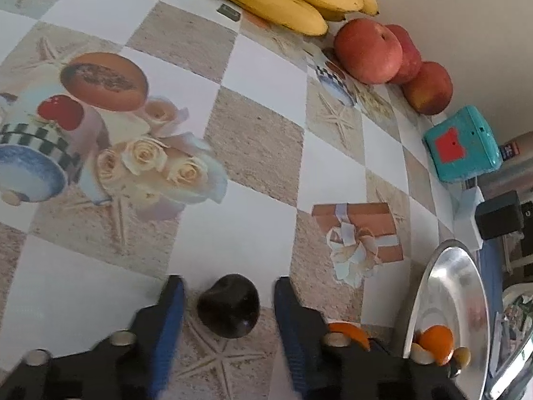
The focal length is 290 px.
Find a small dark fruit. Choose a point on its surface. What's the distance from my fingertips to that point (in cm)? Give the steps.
Where the fingertips would meet: at (225, 282), depth ≈ 13.1 cm
Small dark fruit: at (229, 312), depth ≈ 11.4 cm
Forward = object depth − fingertip depth = 11.4 − 13.1 = -1.7 cm
Right of the fingertips ≈ 0.1 cm
Down from the fingertips ≈ 0.9 cm
Straight-line distance = √(forward² + right² + down²) = √((-1.7)² + 0.1² + 0.9²) = 1.9 cm
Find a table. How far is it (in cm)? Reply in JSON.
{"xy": [106, 13], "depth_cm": 15.4}
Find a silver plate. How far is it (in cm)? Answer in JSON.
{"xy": [448, 284], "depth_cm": 23.3}
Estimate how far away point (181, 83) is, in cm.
16.3
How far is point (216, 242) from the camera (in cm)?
14.3
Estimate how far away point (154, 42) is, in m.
0.16
